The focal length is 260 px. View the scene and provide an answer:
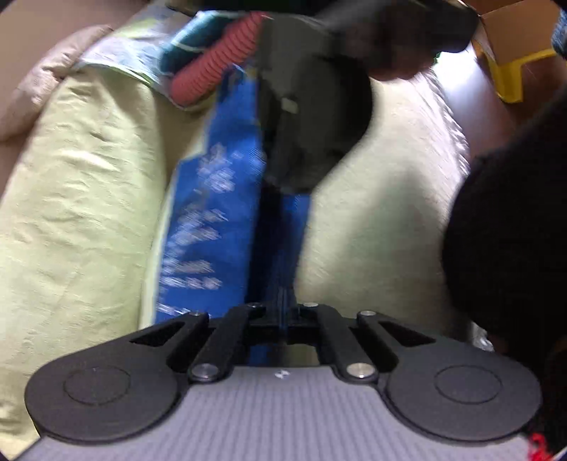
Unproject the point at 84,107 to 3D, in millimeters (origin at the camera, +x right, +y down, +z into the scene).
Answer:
(-532, -340, 484)

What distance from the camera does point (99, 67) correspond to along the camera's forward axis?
51.2 cm

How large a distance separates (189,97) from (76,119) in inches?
13.51

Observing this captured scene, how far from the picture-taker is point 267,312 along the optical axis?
11.2 cm

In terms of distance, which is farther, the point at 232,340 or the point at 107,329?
the point at 107,329

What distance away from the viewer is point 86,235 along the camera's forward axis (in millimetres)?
454

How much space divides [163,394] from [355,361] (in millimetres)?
50

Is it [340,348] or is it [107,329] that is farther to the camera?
[107,329]

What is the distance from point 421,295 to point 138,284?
55.6 centimetres

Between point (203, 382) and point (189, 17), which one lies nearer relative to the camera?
point (203, 382)

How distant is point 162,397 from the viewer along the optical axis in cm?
4.9

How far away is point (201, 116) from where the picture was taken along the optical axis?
71.1 centimetres

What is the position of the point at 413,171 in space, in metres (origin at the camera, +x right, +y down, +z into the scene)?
(0.096, -0.050, 0.180)

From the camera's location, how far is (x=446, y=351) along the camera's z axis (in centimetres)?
6.4

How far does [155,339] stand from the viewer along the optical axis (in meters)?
0.078

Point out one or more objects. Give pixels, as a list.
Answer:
- bag (212,220)
- cardboard box (510,42)

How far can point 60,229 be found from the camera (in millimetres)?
411

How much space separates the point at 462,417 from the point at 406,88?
274 mm
